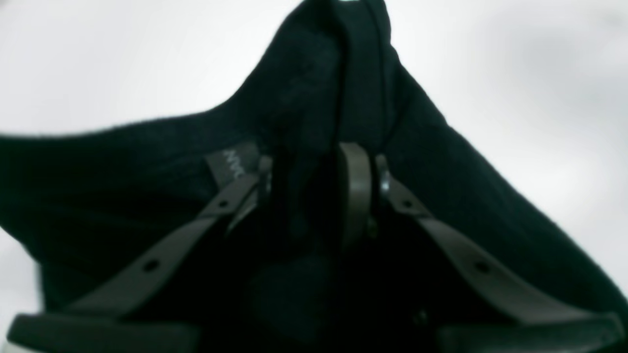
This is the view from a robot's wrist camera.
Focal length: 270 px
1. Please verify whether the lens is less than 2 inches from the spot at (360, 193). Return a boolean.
false
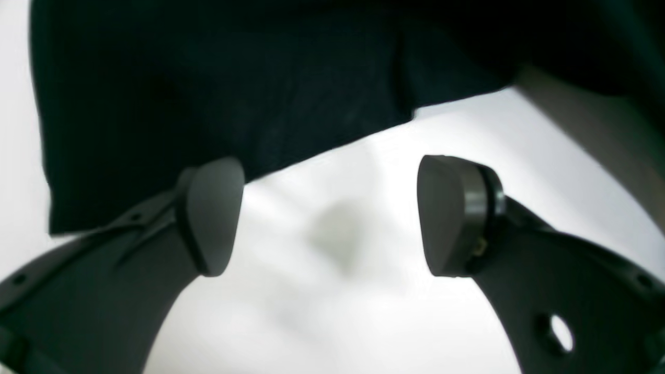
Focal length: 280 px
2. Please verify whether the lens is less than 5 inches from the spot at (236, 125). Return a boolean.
false
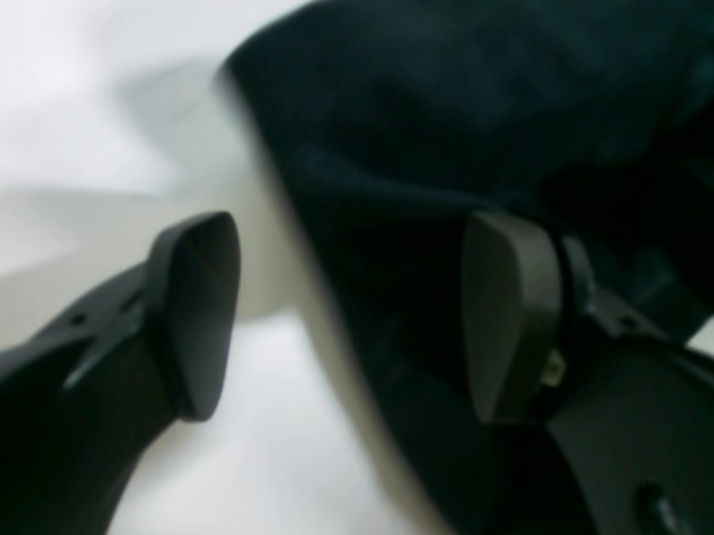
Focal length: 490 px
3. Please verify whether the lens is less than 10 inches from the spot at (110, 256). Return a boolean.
true
